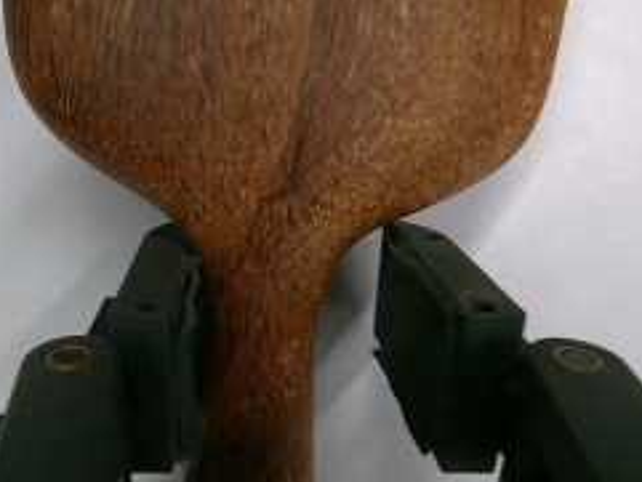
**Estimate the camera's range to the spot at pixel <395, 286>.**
8.9 cm

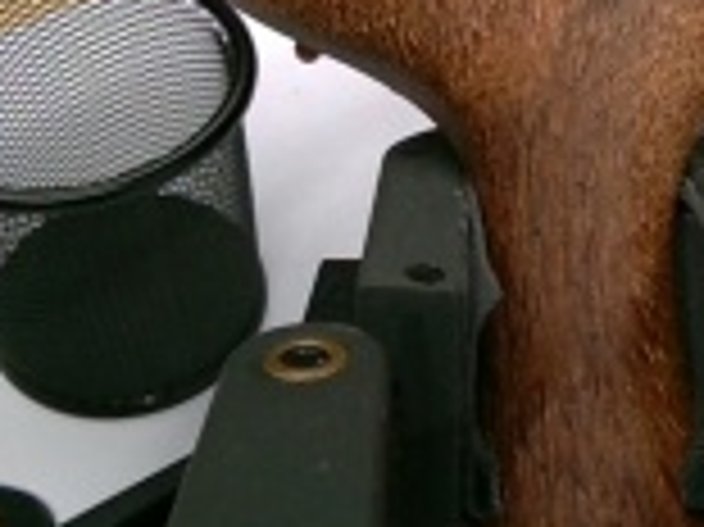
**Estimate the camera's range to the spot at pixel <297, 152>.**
36.1 cm

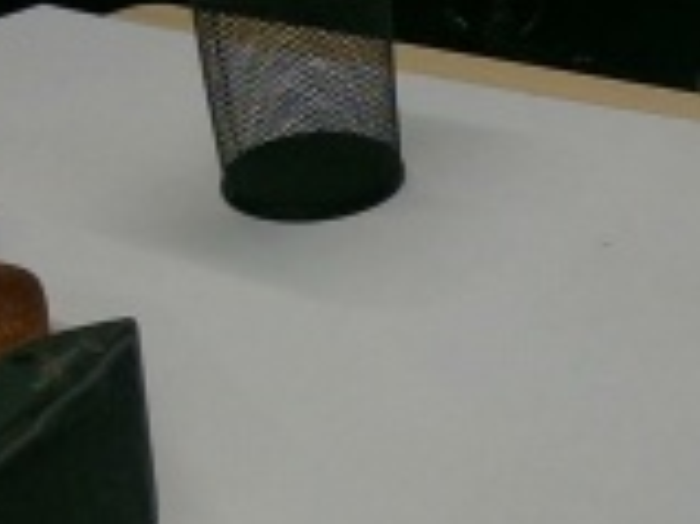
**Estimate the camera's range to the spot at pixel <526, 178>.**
43.0 cm

